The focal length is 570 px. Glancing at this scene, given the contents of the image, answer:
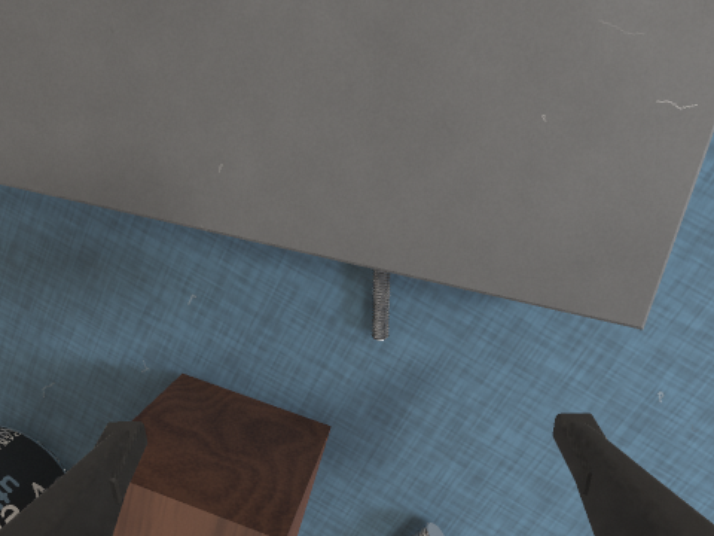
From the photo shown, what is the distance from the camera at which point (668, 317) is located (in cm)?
17.8

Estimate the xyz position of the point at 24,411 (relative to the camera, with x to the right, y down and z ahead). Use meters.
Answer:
(-0.136, 0.059, 0.231)

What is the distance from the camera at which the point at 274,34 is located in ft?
0.41

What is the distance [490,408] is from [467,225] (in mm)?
91

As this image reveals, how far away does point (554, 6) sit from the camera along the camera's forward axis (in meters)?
0.12

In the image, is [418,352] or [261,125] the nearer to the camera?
[261,125]

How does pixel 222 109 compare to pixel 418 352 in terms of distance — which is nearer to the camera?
pixel 222 109

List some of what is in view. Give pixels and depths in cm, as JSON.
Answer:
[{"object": "block", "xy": [220, 465], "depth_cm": 17.2}, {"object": "bolt", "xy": [380, 304], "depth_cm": 18.6}]

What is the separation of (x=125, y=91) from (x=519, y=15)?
9.0 centimetres

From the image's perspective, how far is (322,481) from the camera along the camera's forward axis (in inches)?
8.46

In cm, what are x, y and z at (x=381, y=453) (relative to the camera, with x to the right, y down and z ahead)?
(0.9, 6.7, 20.7)

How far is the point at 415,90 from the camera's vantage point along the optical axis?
12.3 centimetres

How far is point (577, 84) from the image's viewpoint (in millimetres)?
118

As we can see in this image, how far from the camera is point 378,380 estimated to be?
0.657ft

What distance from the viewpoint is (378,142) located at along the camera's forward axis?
0.418ft

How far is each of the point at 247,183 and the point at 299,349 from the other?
0.08 metres

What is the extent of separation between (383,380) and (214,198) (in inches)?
3.72
